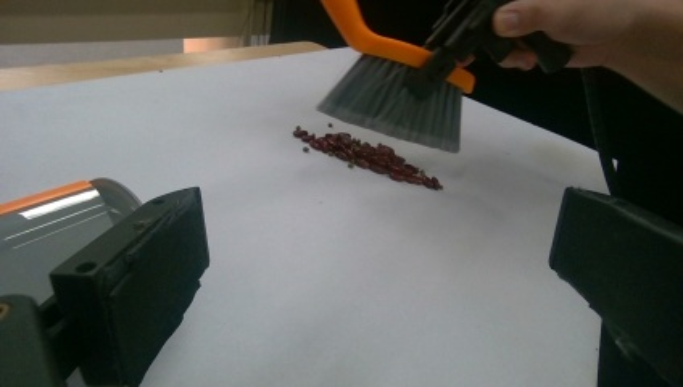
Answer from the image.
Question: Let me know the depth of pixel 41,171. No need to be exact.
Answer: Roughly 0.24 meters.

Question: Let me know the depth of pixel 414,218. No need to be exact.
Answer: Roughly 0.29 meters.

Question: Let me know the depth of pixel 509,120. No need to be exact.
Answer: Roughly 0.56 meters.

